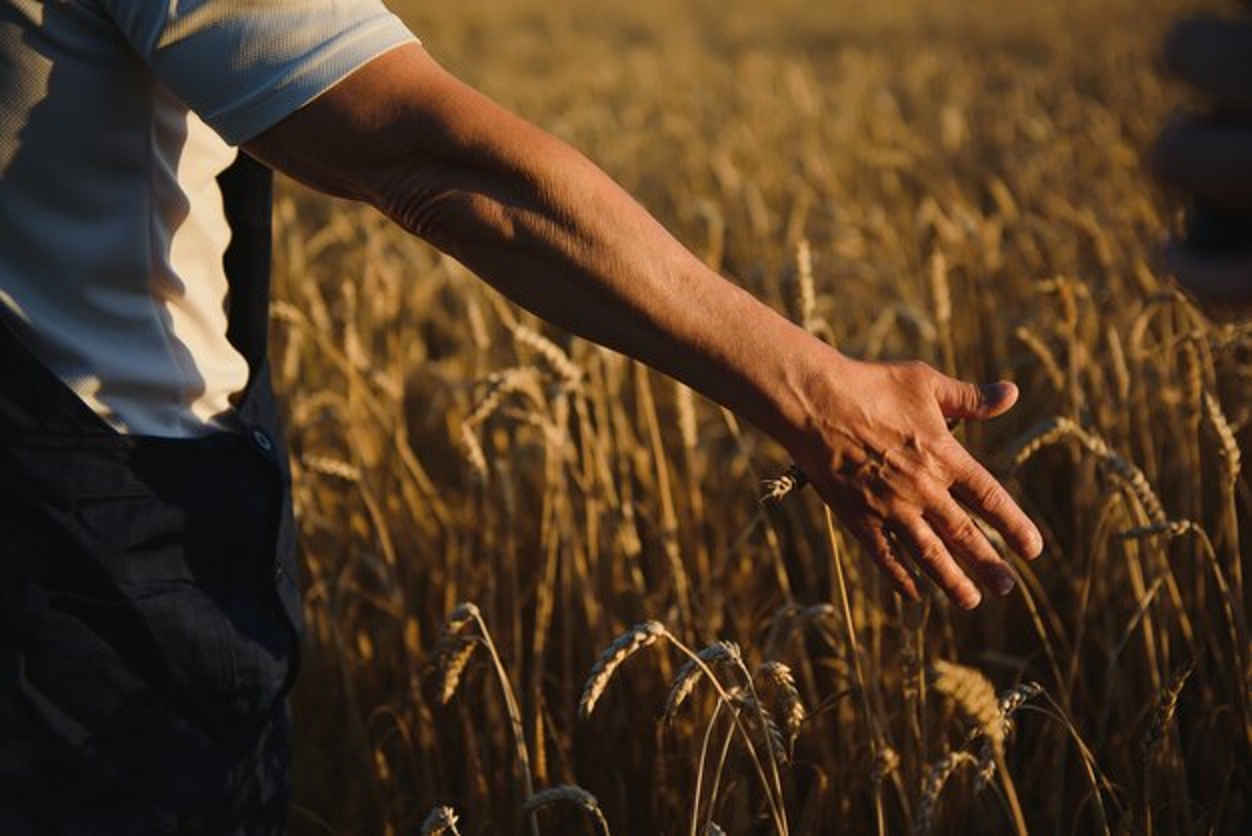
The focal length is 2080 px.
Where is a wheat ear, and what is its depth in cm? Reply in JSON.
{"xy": [617, 661], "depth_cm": 142.1}
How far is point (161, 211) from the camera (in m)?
1.446
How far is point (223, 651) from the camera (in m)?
1.541
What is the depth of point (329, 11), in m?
1.290
